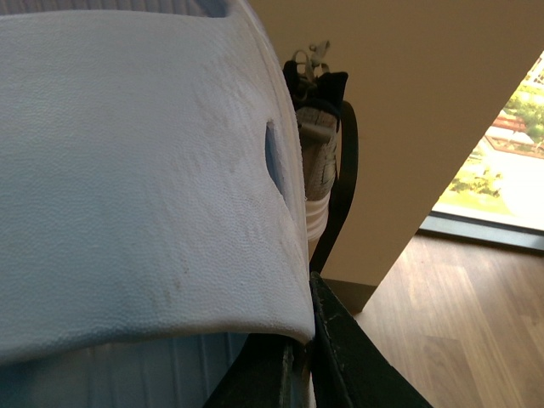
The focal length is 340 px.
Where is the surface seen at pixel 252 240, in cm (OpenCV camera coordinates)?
(-0.4, 0.7, 6.8)

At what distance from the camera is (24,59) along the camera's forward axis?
0.074m

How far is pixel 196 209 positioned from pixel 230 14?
0.067 m

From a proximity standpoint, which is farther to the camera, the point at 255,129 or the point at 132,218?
the point at 255,129

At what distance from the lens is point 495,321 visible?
2.745 feet

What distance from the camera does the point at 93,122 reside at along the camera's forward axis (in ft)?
0.216

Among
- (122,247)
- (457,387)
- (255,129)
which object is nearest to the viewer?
(122,247)

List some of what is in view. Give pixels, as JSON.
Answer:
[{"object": "sneaker", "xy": [321, 144]}]

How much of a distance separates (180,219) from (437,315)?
898 mm

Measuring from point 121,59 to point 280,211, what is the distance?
0.163ft

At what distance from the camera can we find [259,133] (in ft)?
0.275

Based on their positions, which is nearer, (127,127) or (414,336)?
(127,127)

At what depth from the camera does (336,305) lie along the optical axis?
0.078m

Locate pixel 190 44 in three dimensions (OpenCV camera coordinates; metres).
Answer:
(-0.020, -0.040, 0.082)

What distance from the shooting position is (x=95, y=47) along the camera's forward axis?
3.04 inches

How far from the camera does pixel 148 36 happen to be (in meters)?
0.081

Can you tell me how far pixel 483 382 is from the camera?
709 millimetres
